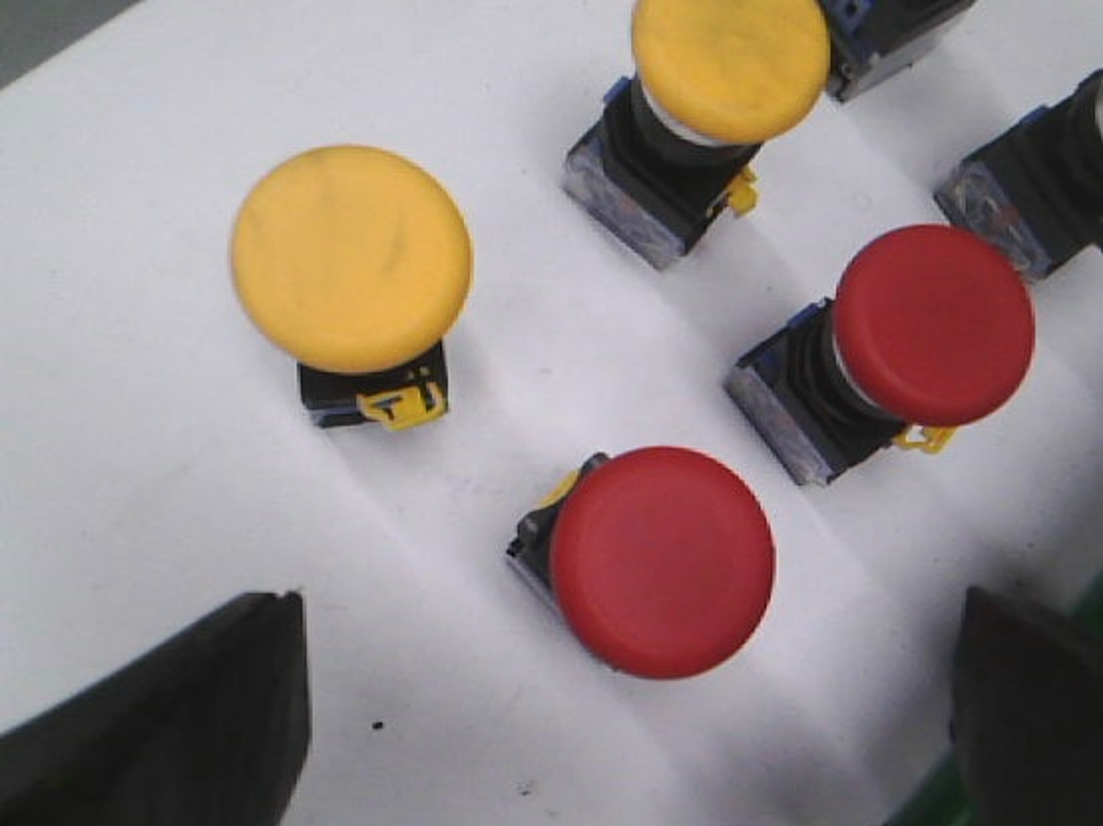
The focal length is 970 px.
For a person facing the camera, which one is on their left, the red button located at (661, 558) or the yellow button located at (351, 257)? Return JSON. -> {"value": "the red button"}
If the column index for the red button located at (661, 558) were accidentally copied from the yellow button located at (351, 257), would it be too large or too small, with columns numbered left to right? Return JSON. -> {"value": "too small"}
